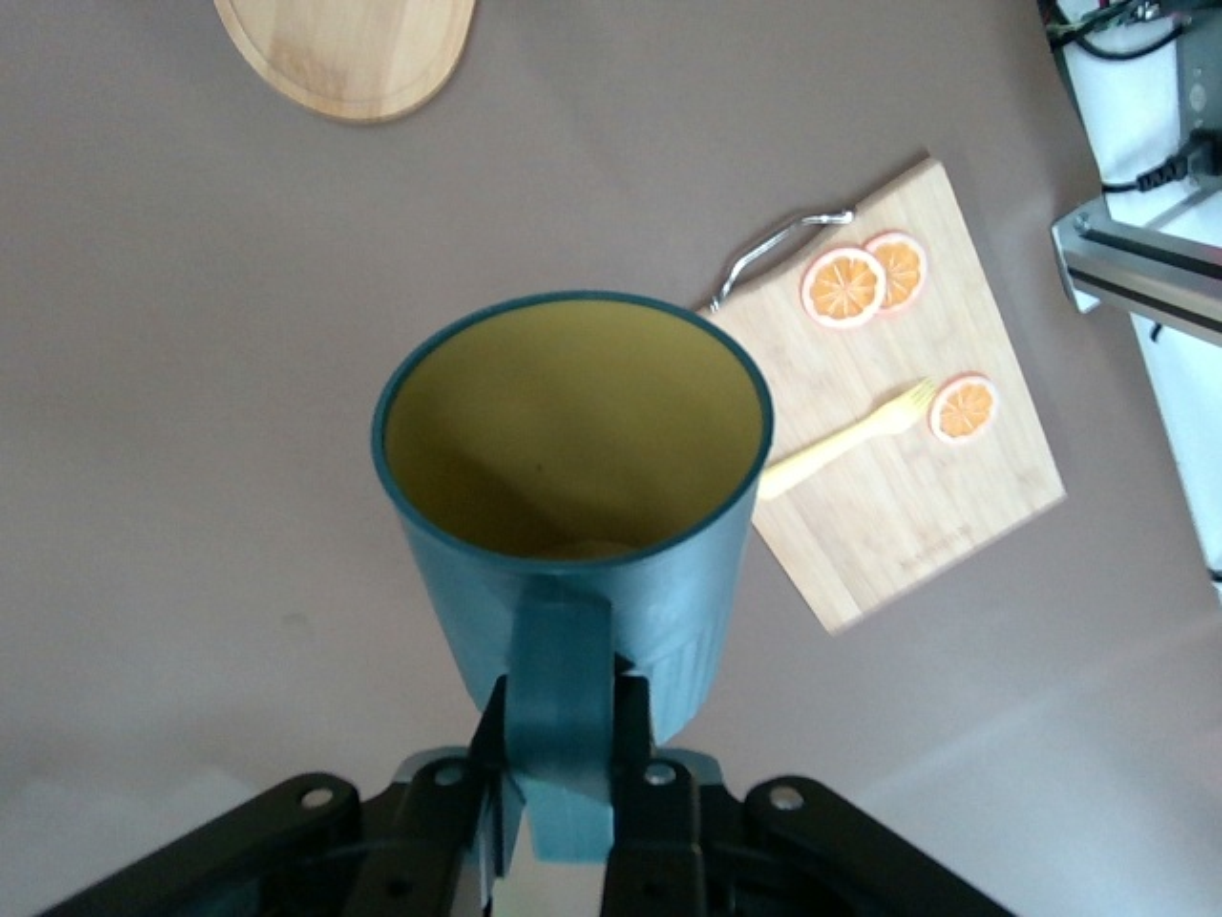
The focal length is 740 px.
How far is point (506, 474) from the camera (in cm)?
19.0
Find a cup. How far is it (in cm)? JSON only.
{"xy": [569, 440], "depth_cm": 19.3}
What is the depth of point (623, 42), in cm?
43.9
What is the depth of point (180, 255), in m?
0.457
